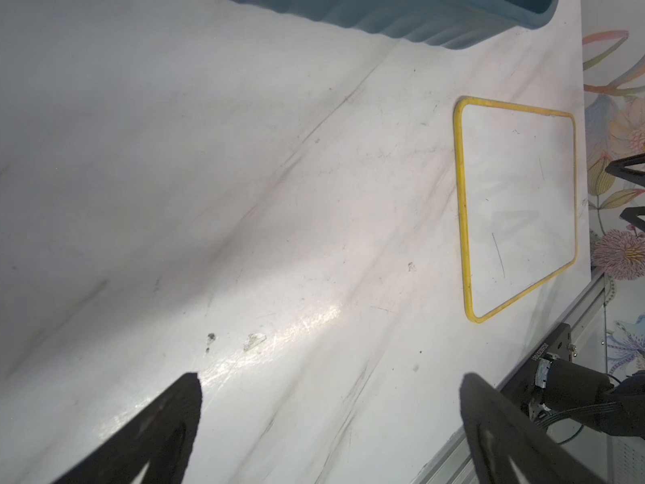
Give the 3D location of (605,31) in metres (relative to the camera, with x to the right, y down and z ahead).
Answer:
(0.479, -0.332, 0.429)

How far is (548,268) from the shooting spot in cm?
36.9

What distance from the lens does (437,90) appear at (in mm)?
228

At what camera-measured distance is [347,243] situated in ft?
0.62

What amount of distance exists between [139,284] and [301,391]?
0.11m

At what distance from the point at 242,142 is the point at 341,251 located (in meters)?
0.09

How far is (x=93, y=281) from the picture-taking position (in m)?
0.12

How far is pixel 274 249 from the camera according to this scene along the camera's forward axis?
0.533 ft

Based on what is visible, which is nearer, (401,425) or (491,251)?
(401,425)

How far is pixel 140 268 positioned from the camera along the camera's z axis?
0.428 ft

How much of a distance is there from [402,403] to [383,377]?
0.04 m

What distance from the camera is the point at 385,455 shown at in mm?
222

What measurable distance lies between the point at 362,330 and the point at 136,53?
0.20 meters

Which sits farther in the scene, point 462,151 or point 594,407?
point 594,407

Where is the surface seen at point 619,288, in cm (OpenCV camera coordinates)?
(57.2, 8.3, 49.7)

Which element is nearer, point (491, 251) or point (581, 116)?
point (491, 251)

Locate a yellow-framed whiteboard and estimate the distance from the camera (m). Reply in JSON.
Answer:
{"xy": [519, 201], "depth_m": 0.314}

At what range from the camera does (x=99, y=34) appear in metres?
0.12
